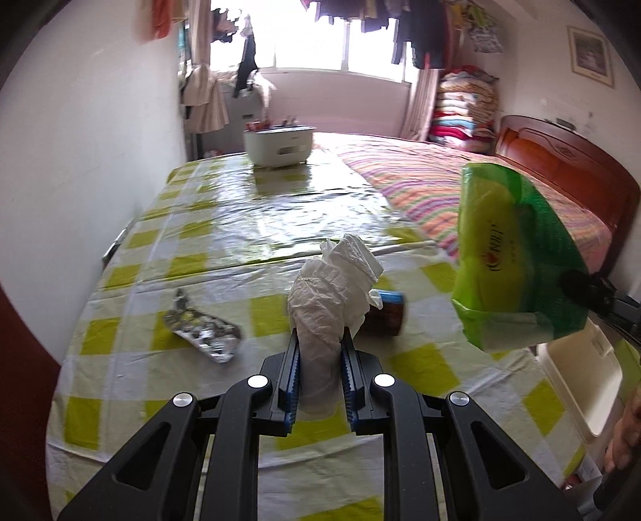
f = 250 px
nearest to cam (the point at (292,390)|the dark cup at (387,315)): The point at (292,390).
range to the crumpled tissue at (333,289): 11.8 cm.
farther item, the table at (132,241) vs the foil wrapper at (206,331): The table.
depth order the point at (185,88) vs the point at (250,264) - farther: The point at (185,88).
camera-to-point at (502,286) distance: 12.3 cm.
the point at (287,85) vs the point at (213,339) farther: The point at (287,85).
